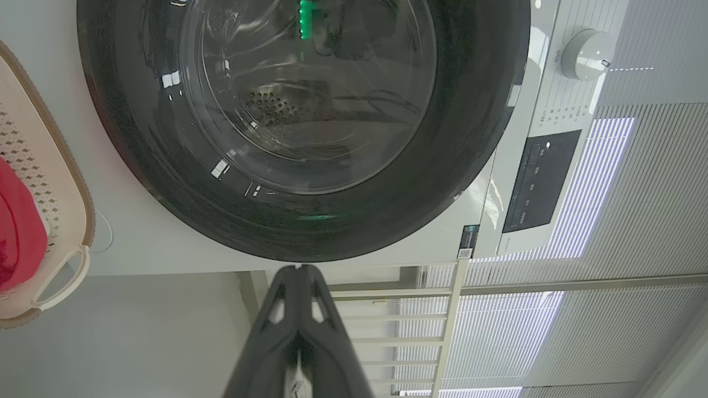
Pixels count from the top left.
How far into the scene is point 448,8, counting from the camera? Maybe 0.411 m.
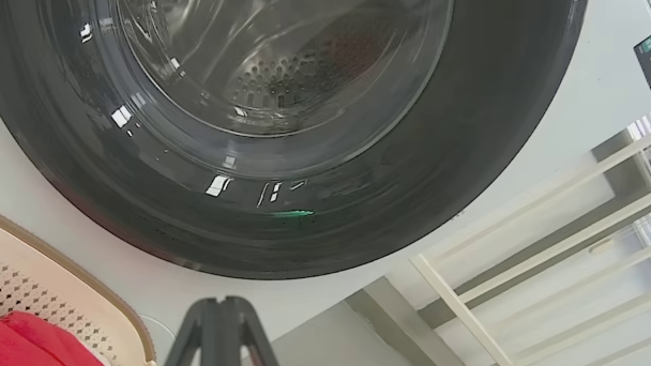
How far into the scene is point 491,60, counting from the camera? Maybe 0.467 m.
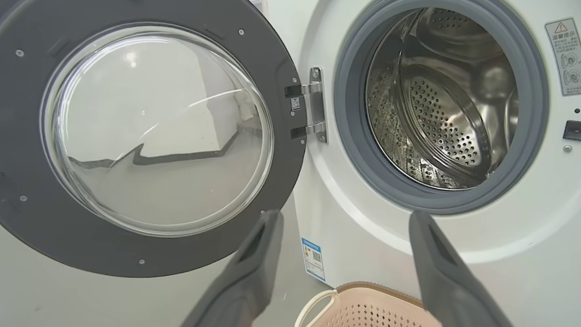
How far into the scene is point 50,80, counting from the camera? Maybe 0.436 m.
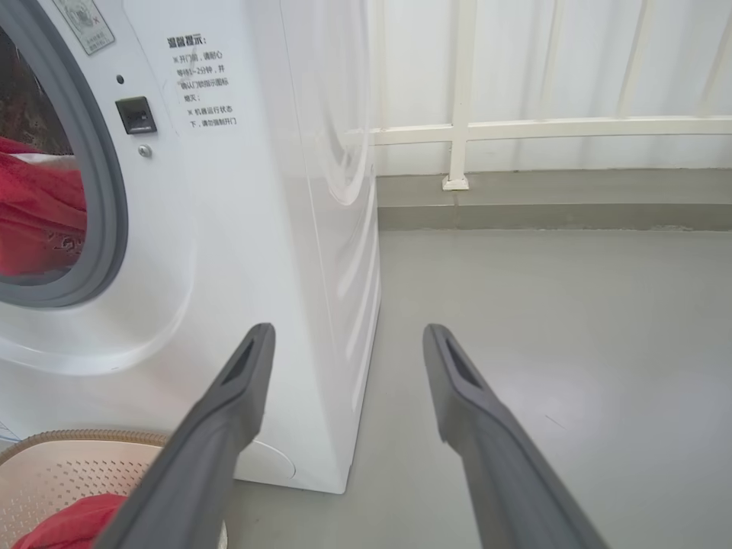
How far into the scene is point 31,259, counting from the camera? Maybe 0.318 m.
